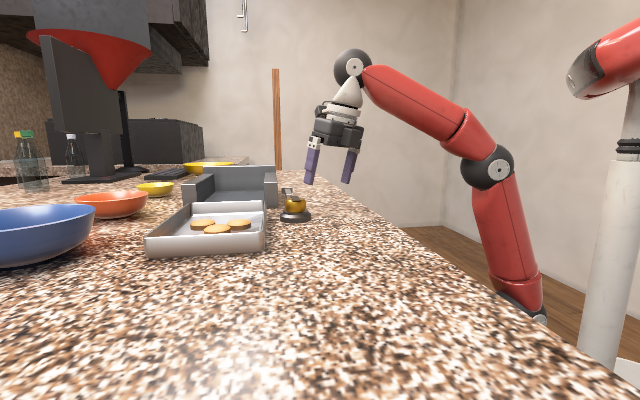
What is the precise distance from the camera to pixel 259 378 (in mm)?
186

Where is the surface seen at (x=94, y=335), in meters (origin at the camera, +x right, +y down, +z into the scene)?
(-0.173, 0.104, 0.228)

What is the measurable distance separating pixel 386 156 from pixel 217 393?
345.6 centimetres

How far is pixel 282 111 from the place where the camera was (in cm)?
318.6

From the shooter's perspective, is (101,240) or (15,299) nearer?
(15,299)

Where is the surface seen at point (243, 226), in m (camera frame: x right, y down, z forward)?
(-0.125, 0.043, 0.486)

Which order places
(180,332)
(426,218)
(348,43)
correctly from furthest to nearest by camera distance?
(426,218)
(348,43)
(180,332)

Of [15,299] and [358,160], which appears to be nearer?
[15,299]

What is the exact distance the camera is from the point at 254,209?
0.60m

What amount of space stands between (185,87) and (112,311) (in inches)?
126.63

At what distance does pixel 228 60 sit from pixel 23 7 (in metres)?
1.53

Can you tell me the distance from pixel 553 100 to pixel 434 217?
5.903 ft

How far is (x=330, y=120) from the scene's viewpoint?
56.7 centimetres

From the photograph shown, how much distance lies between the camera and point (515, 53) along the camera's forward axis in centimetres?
257.2

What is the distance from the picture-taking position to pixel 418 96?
22.22 inches

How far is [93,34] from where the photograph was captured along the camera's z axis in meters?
1.03

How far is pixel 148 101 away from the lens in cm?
296.0

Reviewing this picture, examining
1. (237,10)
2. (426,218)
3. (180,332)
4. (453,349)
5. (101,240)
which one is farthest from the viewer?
(426,218)

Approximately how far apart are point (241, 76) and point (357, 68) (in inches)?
111.96

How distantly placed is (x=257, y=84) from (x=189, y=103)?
0.72m

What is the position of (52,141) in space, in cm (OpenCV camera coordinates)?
(-170.6, -37.3, 189.3)

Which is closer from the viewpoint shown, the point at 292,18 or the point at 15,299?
the point at 15,299

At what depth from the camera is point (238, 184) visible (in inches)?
33.10
